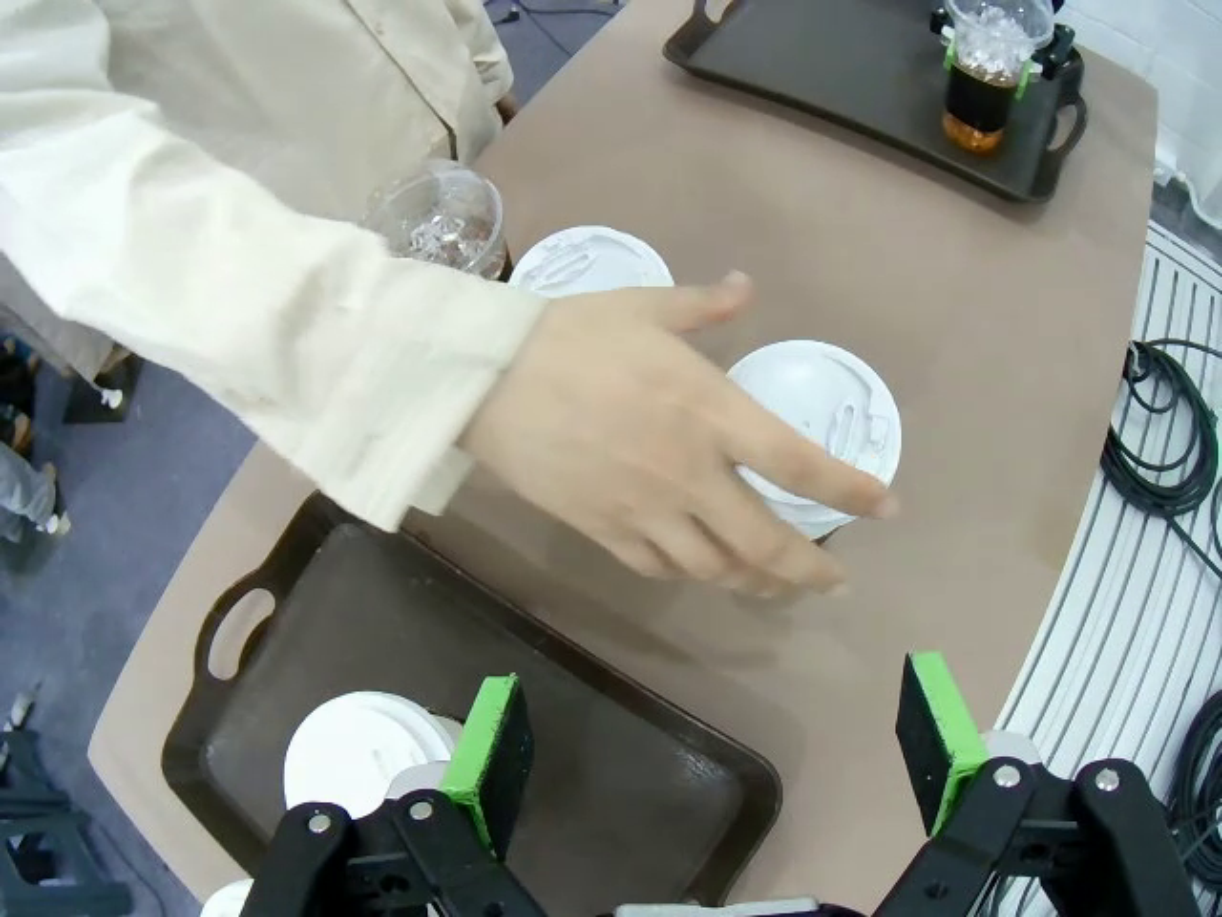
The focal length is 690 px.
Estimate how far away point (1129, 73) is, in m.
0.542
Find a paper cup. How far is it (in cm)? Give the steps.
Location: (583, 258)
Edges: (516, 267), (655, 252)
Apparent size = √((655 - 516)² + (267 - 252)²) = 140 px
Actual size ≈ 7.1 cm
Distance from the camera = focal length × actual size / apparent size = 690 × 7.1 / 140 = 35.0 cm
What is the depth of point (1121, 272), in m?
0.469
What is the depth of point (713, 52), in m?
0.603
